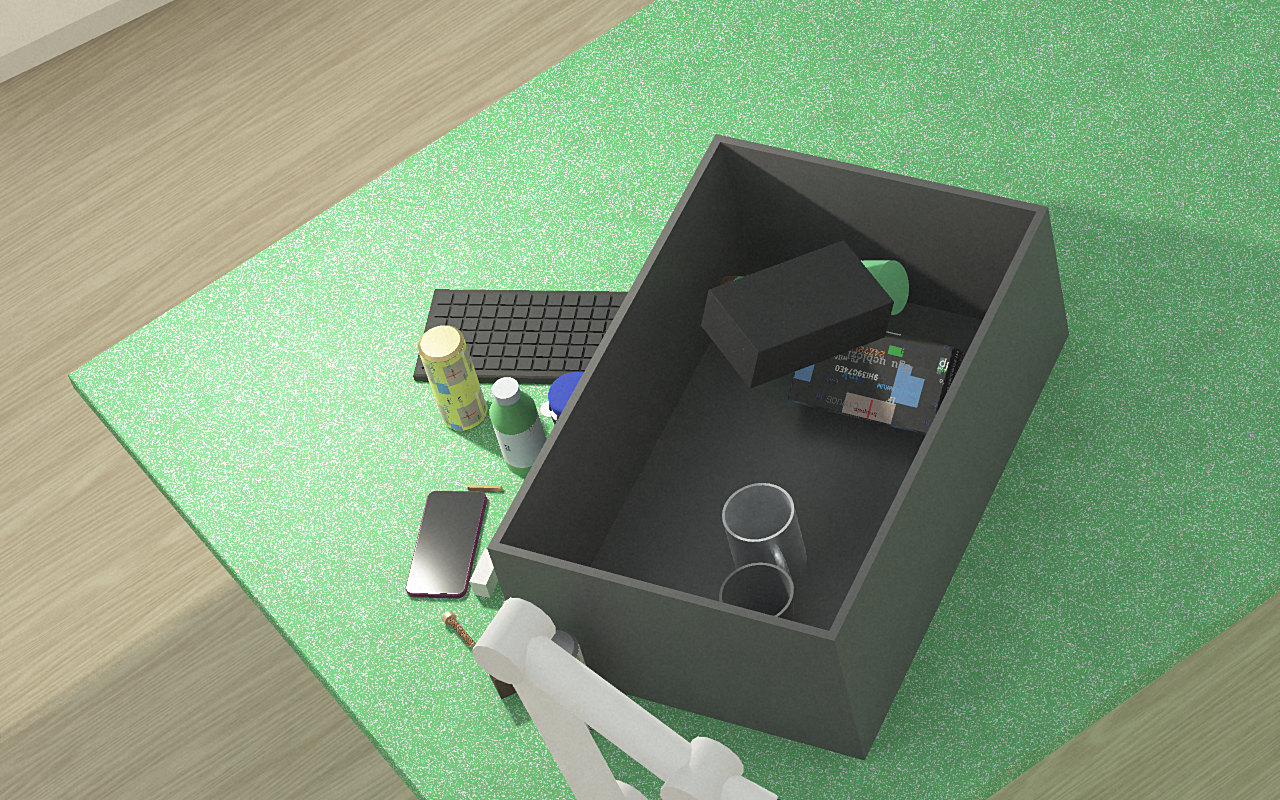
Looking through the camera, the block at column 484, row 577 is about 4.75 m away.
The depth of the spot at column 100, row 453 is 6.04 m.
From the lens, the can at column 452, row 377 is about 4.84 m away.
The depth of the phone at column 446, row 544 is 4.81 m.
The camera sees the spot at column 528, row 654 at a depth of 4.13 m.
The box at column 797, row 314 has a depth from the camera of 4.62 m.
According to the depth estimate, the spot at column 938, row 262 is 4.82 m from the camera.
